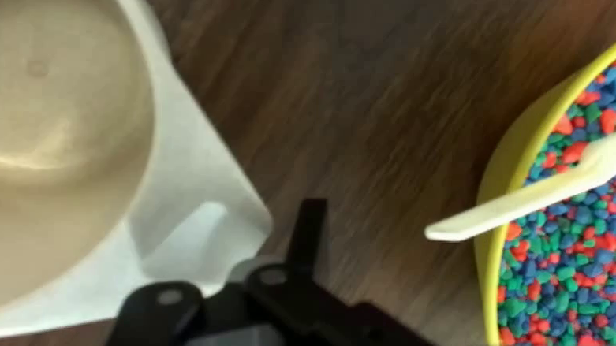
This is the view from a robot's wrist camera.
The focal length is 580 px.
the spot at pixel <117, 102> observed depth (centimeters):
19.5
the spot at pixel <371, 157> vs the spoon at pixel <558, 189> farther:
spot at pixel <371, 157>
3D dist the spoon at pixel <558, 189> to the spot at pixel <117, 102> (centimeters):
14.1
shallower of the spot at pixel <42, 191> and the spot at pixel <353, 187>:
spot at pixel <42, 191>
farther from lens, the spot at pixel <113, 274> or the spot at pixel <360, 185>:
spot at pixel <360, 185>
